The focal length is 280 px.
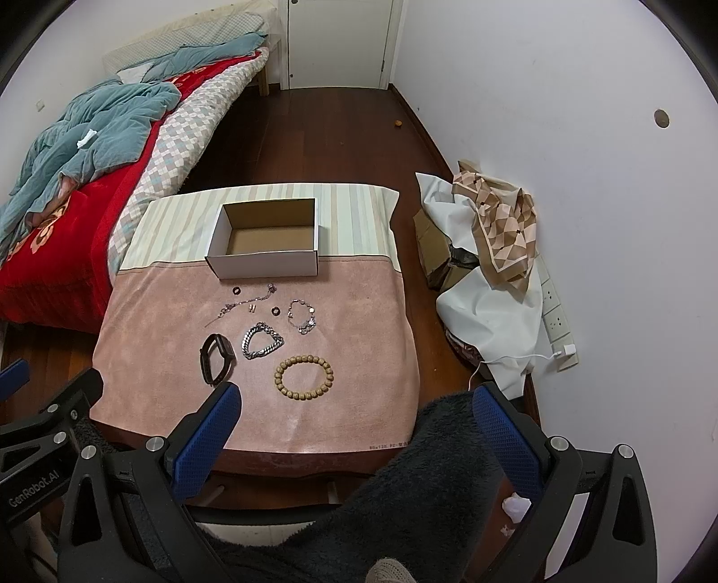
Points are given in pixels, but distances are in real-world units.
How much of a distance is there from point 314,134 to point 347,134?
8.02 inches

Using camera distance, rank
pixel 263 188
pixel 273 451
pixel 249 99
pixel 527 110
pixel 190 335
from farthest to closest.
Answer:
pixel 249 99, pixel 527 110, pixel 263 188, pixel 190 335, pixel 273 451

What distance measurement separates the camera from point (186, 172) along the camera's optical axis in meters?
0.641

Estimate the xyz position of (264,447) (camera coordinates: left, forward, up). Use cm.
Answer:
(13.0, 33.9, -20.1)

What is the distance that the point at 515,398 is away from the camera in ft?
2.668

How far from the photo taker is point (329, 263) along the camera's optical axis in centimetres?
48.6

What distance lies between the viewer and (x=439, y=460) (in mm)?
285

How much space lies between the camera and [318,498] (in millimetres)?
671

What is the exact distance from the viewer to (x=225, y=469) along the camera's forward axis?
0.315m

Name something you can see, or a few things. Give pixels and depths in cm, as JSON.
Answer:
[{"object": "table", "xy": [359, 358], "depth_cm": 41.4}, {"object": "open box", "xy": [269, 241], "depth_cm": 49.3}]

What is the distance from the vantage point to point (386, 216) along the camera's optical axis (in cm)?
57.6

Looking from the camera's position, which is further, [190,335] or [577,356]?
[577,356]

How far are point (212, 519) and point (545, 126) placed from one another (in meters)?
1.230

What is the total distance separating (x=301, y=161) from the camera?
1305mm

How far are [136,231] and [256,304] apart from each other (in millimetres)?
396

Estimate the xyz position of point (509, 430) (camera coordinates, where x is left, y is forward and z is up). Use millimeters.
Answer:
(-52, 76, -42)

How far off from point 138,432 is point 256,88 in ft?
8.480

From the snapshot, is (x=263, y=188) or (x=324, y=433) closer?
(x=324, y=433)
